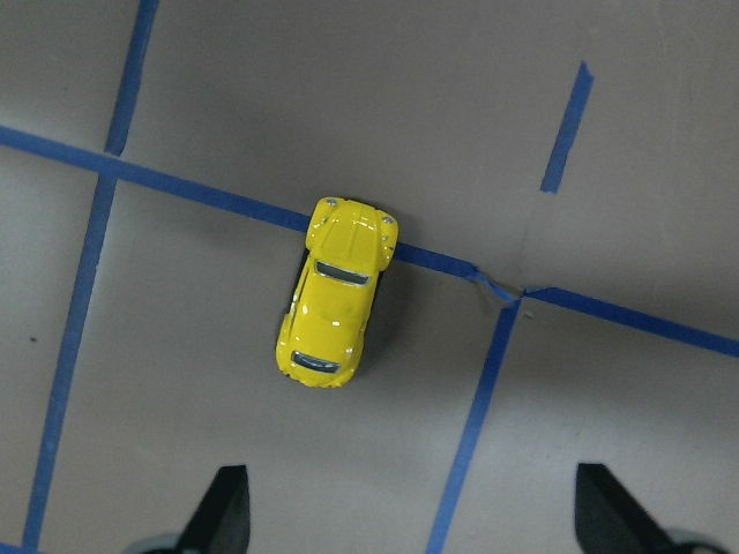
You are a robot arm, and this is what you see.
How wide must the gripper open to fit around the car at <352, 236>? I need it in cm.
4.3
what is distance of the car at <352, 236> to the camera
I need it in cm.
28.1
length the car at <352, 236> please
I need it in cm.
10.5
